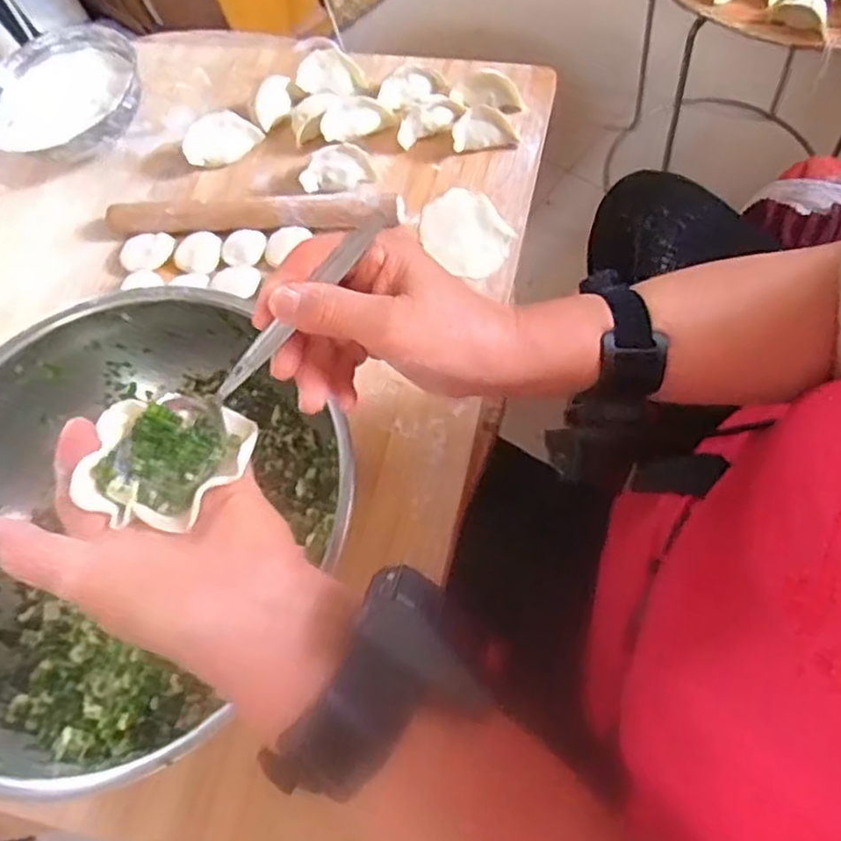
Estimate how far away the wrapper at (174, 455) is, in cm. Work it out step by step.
Edge pixels: (77, 465), (249, 464)
True size ~ 8.3 cm
Apparent size = sqrt((249 - 77)**2 + (465 - 464)**2) = 172 px
Focal length ~ 690 px
Distance = focal length * true size / apparent size = 690 * 8.3 / 172 = 33.3 cm
